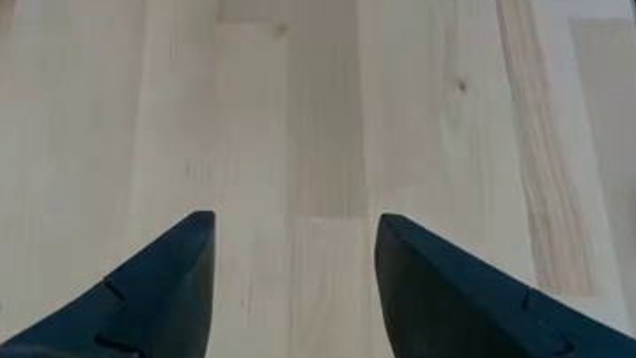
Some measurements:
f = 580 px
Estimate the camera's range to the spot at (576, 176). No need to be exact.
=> ~14 in.
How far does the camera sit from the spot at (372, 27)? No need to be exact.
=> ~15 in.
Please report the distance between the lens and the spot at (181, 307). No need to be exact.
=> ~3 in.
